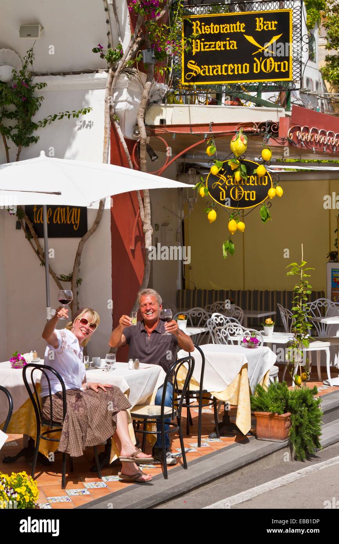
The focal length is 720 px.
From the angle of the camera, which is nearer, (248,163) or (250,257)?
(248,163)

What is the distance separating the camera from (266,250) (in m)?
14.3

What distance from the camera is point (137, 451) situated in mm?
5805

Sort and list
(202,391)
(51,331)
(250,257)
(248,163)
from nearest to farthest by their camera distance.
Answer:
(51,331) → (202,391) → (248,163) → (250,257)

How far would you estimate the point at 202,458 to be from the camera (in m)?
6.52

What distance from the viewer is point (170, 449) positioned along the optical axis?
6.50 m

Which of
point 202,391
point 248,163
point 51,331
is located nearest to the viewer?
point 51,331

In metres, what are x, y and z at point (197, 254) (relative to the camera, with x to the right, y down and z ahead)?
(0.56, -0.35, 14.62)

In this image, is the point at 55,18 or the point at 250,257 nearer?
the point at 55,18

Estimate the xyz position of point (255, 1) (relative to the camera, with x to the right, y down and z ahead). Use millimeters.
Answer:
(1125, -3545, 9445)

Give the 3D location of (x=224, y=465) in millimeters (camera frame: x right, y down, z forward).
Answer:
(475, 1684, 6273)

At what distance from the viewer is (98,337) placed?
877 centimetres

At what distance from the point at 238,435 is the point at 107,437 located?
2.00 metres

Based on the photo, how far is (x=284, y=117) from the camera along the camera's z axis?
9.12m

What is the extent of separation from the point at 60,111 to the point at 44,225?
1996 millimetres

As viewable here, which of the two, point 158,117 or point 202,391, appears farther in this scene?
point 158,117

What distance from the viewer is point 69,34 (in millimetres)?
8883

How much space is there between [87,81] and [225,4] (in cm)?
206

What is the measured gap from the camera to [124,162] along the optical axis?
895cm

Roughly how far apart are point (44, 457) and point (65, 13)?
5.40 m

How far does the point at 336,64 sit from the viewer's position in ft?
74.7

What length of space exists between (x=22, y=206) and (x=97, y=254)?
1.19 m

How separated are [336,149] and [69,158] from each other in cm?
448
